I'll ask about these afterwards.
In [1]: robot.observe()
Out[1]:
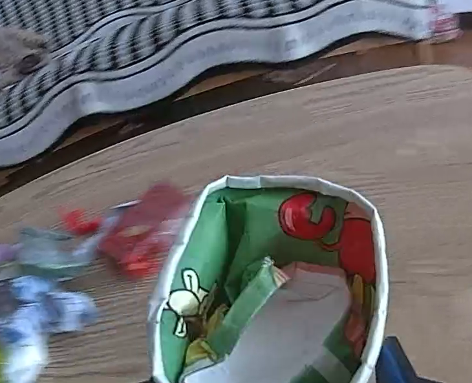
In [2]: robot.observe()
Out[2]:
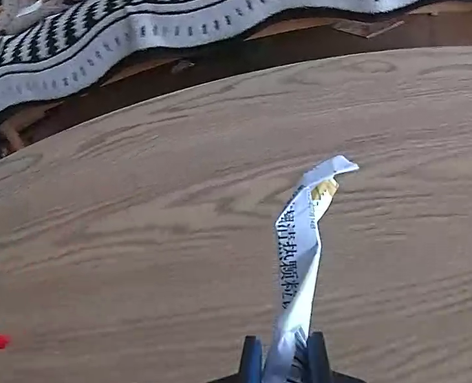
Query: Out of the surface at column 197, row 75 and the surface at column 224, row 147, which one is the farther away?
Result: The surface at column 197, row 75.
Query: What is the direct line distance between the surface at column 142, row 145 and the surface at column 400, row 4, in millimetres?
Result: 821 millimeters.
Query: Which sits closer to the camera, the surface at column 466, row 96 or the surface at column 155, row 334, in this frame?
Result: The surface at column 155, row 334.
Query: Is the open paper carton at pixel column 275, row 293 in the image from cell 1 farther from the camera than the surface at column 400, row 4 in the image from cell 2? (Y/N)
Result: N.
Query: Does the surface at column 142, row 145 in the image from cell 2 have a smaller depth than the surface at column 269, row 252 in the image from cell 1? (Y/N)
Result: N.
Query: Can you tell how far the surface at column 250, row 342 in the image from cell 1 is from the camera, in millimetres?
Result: 98 millimeters.
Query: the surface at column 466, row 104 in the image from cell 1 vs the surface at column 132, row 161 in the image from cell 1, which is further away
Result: The surface at column 132, row 161 in the image from cell 1.
